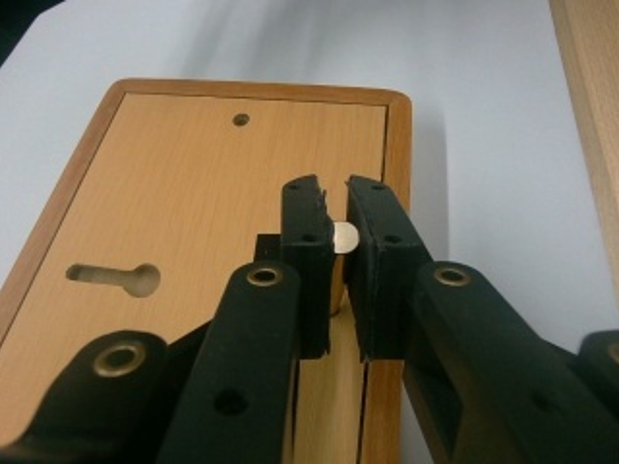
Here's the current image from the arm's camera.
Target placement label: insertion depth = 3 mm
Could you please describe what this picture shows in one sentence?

A black two-fingered gripper holds a small object with a pale, rounded top above a framed wooden board that lies on a white surface.

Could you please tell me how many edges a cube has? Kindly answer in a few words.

Twelve edges

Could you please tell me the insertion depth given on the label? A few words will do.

3 mm

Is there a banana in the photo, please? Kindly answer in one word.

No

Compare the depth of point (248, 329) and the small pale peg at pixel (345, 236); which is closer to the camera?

Point (248, 329)

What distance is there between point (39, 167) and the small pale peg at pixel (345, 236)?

314 mm

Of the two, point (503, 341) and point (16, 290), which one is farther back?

Point (16, 290)

